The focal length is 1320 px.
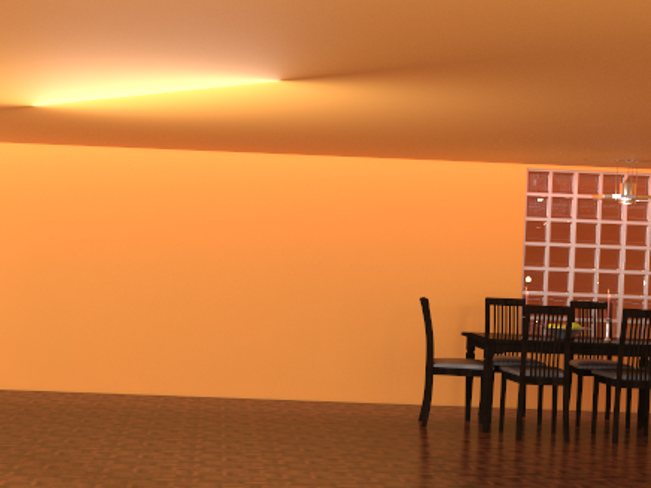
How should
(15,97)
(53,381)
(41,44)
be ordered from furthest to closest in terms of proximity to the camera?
(53,381) → (15,97) → (41,44)

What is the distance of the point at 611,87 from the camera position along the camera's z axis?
5.00 metres

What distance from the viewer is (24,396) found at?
8903 mm

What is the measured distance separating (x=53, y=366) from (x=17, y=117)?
2.78 m

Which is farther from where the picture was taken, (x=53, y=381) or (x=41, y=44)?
(x=53, y=381)

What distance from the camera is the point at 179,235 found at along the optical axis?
9341 millimetres

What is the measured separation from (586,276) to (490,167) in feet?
3.41

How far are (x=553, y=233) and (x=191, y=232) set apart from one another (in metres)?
2.58

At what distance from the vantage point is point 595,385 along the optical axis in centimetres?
830

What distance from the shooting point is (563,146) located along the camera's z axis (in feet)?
25.1

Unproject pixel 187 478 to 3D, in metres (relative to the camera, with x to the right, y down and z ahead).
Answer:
(-0.63, 1.08, 6.02)

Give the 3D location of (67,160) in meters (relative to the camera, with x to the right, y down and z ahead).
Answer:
(-1.82, -0.59, 9.27)

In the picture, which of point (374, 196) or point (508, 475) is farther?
point (374, 196)

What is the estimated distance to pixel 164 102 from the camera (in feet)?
19.7

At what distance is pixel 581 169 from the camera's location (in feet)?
31.4

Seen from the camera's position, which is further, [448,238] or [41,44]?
[448,238]

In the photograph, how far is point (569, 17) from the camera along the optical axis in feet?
11.8

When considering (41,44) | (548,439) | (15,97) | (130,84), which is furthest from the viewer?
(548,439)

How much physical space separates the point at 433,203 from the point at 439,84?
444cm

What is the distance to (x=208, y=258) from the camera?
9.35m

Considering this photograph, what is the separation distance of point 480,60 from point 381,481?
247 centimetres

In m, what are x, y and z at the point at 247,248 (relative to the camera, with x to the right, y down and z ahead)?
(-0.56, 0.03, 9.37)

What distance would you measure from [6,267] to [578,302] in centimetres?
397
